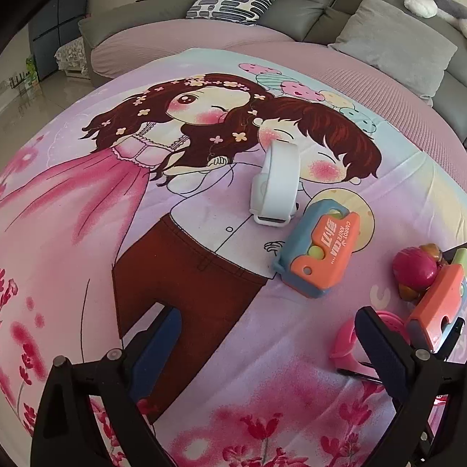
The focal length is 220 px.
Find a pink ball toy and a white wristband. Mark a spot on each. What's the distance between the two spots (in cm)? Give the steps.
Pink ball toy: at (415, 271), depth ≈ 13.3 cm
White wristband: at (277, 187), depth ≈ 12.7 cm
Gap in the image plane ≈ 11.5 cm
Depth gap = 13.3 − 12.7 = 0.6 cm
Straight-line distance = √(gap in the image plane² + depth gap²) = √(11.5² + 0.6²) = 11.5 cm
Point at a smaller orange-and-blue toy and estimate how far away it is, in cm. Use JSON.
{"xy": [318, 248], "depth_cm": 13.3}
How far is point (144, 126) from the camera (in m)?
0.165
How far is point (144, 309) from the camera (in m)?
0.110
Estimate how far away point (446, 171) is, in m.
0.296
